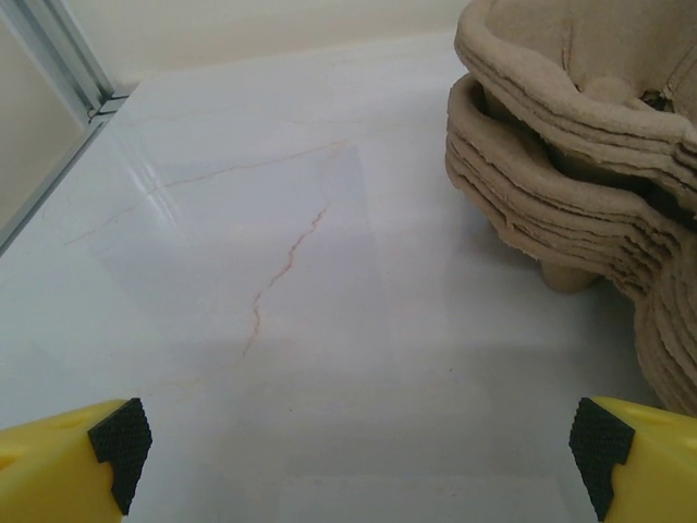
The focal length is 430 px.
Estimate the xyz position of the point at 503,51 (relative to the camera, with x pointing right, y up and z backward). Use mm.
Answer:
(48, 65, -131)

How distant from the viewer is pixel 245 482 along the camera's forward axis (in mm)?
154

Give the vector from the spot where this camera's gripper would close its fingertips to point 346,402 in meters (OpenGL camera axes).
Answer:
(-0.002, -0.021, -0.074)

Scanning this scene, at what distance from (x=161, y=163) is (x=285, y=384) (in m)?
0.210

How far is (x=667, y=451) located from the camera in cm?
6.6

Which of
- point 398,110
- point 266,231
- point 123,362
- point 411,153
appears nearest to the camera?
point 123,362

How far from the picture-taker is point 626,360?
0.160m

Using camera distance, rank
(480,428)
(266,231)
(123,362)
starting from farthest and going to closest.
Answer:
(266,231)
(123,362)
(480,428)

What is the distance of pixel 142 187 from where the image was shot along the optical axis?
0.293 m

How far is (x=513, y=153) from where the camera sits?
136 mm

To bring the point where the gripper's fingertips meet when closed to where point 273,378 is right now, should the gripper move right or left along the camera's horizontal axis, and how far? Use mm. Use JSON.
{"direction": "left", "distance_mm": 33}

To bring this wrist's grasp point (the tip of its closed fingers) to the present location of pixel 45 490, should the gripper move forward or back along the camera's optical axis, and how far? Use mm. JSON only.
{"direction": "back", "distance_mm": 28}

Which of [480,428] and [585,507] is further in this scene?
[480,428]

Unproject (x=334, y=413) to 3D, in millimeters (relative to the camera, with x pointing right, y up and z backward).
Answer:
(-5, -59, -165)

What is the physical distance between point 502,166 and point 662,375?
0.077 m

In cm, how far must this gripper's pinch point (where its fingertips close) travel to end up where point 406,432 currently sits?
7.1

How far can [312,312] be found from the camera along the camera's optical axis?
199 mm

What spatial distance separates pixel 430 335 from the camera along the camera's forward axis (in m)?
0.181

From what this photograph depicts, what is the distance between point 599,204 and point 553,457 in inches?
3.34

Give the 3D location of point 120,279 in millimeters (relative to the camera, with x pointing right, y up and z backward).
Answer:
(-127, -10, -236)

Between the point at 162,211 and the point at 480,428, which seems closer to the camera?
the point at 480,428

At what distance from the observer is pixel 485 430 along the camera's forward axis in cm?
15.2

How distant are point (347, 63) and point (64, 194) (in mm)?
246

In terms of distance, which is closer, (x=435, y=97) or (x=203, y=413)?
(x=203, y=413)

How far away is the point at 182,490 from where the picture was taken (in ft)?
0.510

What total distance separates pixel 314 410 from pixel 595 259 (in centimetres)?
11.5

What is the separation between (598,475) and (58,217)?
1.069ft
